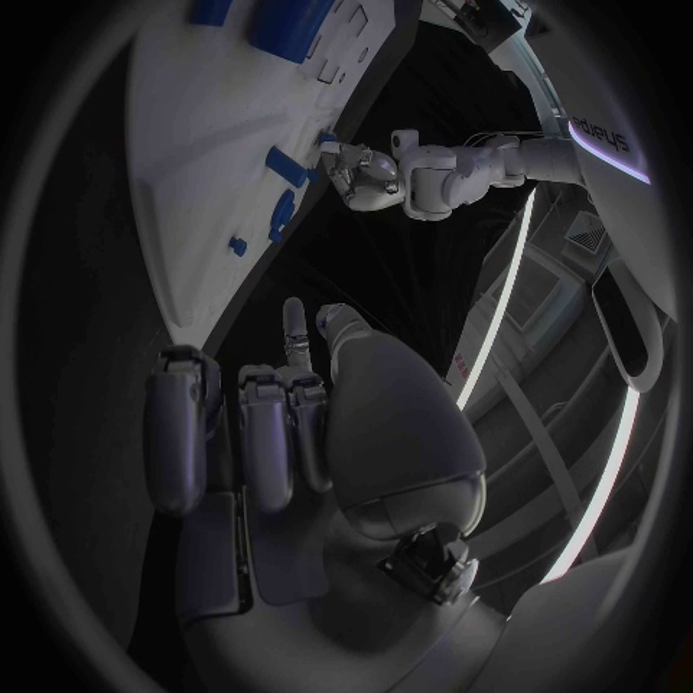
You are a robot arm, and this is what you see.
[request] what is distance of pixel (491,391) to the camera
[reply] The camera is 192.8cm from pixel (491,391).
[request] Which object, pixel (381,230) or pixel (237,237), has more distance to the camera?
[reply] Pixel (381,230) lies farther out.
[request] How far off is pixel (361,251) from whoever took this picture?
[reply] The depth is 77.5cm.
